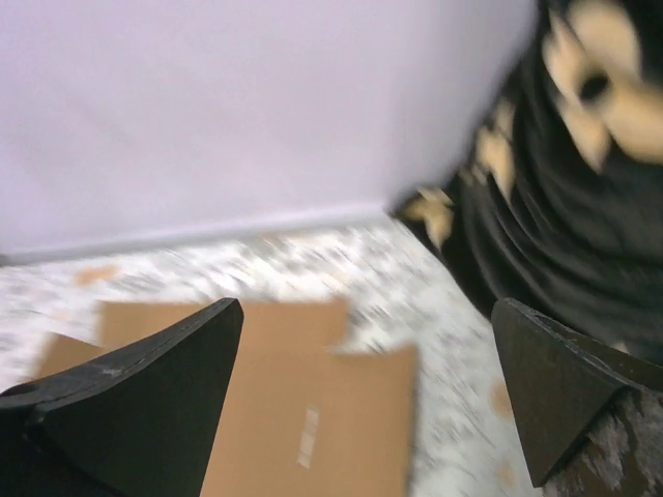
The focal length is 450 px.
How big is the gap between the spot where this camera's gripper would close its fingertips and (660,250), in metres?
0.220

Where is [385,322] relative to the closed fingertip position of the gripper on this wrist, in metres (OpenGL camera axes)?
(0.051, -0.064, -0.357)

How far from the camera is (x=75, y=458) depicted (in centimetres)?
7.0

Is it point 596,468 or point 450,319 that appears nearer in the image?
point 596,468

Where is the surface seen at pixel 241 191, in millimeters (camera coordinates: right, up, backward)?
(-123, 80, -636)

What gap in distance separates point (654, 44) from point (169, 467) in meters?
0.272

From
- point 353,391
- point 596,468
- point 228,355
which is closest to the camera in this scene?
point 596,468

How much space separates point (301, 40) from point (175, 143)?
0.223m

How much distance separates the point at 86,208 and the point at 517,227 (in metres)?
0.631

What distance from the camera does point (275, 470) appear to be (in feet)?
1.473

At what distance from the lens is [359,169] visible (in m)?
0.577

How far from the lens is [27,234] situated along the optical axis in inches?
31.18

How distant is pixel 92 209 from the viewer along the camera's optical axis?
2.337 feet

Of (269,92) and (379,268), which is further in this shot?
(379,268)

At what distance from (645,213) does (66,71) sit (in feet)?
1.852

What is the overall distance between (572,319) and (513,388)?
27.6 cm

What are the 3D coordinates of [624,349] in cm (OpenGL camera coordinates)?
(23.1, -8.0, -33.3)

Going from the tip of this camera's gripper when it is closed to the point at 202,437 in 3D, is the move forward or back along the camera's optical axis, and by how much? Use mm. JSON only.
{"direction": "back", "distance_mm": 29}

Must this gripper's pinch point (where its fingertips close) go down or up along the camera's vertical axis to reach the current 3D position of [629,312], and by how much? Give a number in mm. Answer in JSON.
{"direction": "down", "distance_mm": 27}

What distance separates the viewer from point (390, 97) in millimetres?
485

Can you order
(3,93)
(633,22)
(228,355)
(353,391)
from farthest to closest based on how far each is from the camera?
1. (3,93)
2. (353,391)
3. (633,22)
4. (228,355)

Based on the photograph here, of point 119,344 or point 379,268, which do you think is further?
point 119,344

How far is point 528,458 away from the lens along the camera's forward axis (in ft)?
0.375

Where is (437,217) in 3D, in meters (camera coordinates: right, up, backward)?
(0.133, 0.038, -0.550)

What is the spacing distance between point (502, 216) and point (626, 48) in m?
0.180

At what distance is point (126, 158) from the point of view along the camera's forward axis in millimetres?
610

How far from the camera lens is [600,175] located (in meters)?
0.267
